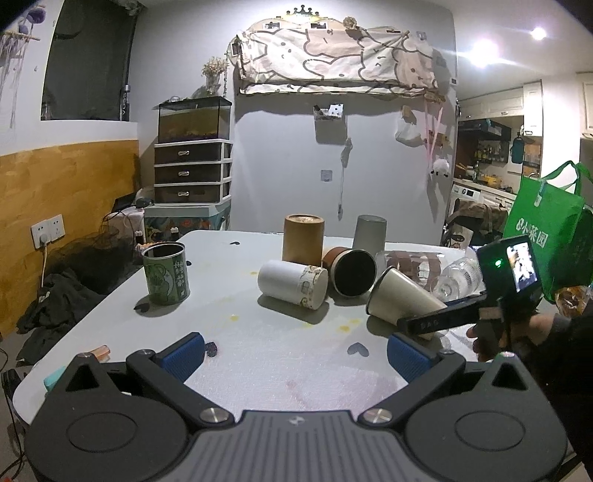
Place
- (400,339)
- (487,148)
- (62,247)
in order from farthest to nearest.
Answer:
(487,148) → (62,247) → (400,339)

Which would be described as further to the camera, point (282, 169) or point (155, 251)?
point (282, 169)

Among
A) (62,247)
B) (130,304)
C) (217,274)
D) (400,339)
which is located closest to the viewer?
(400,339)

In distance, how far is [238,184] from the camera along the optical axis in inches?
49.84

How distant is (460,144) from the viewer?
2738 mm

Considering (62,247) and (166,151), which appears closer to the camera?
(62,247)

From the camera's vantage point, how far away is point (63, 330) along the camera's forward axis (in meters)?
0.52

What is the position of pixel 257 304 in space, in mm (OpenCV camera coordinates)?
(-59, 52, 418)

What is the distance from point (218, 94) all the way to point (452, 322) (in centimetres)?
131.9

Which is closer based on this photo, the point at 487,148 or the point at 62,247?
the point at 62,247

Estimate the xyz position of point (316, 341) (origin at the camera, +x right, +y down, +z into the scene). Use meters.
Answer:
(0.026, 0.090, 0.345)

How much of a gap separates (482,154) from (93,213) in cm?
380.7

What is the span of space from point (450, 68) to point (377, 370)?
4.788ft

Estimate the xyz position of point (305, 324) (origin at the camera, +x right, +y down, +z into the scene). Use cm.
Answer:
(1.3, 7.4, 38.1)

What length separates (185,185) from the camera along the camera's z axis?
106.8 cm

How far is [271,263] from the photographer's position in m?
0.42

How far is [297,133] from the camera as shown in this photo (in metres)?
1.16

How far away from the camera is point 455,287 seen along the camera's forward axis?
1.406 feet

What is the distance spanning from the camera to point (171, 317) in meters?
0.37

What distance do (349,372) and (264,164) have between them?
1.14 m

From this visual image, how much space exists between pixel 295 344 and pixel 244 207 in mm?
1079

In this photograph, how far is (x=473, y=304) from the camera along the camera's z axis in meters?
0.24

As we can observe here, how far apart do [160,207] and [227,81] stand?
0.68m
